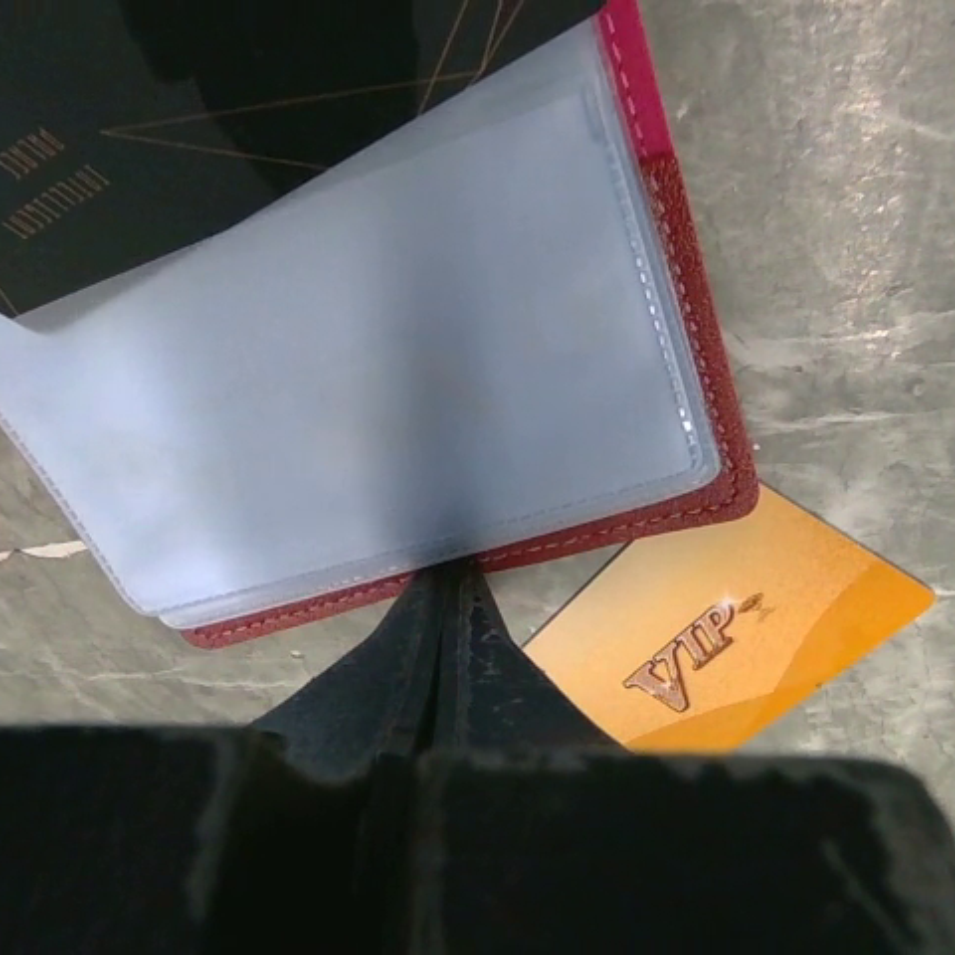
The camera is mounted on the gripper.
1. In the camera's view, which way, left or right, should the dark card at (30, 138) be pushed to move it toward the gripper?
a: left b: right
b
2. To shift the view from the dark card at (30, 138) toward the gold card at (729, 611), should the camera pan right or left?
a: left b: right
b
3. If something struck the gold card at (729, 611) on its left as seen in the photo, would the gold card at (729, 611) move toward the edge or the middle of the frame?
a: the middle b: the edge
b
